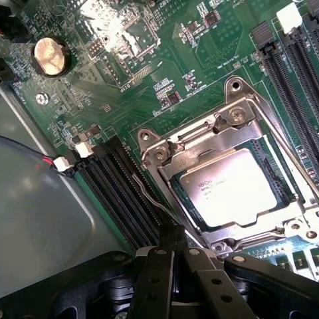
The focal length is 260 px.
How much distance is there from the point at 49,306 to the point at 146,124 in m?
0.103

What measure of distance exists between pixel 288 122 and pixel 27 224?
0.146 metres

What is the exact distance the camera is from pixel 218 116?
13.4 centimetres

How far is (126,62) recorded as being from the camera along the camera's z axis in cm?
14.1

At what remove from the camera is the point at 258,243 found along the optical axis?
0.156 metres

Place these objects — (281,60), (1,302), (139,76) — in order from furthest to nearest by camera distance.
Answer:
(139,76) → (281,60) → (1,302)

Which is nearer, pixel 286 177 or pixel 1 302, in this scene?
pixel 1 302

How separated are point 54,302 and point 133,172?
3.71 inches

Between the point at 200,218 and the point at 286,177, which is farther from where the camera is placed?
the point at 200,218

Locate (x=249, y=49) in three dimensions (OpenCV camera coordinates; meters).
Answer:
(0.042, -0.051, 0.123)

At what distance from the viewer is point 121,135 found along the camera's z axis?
15.9cm

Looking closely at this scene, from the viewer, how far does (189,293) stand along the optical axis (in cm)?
9.7

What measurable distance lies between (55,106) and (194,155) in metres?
0.093

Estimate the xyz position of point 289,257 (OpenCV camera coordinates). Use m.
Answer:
(0.080, 0.060, 0.160)

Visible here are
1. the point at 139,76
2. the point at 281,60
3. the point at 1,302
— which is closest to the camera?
the point at 1,302

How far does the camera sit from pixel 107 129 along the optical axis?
0.160 meters

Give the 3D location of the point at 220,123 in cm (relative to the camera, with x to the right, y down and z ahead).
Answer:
(3.2, -1.9, 13.8)

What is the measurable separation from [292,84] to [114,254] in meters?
0.110

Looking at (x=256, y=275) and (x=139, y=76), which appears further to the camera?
(x=139, y=76)

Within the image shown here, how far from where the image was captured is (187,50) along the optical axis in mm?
131

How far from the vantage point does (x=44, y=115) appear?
16.8cm

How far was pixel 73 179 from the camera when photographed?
179 mm

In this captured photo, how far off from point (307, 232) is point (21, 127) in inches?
7.29
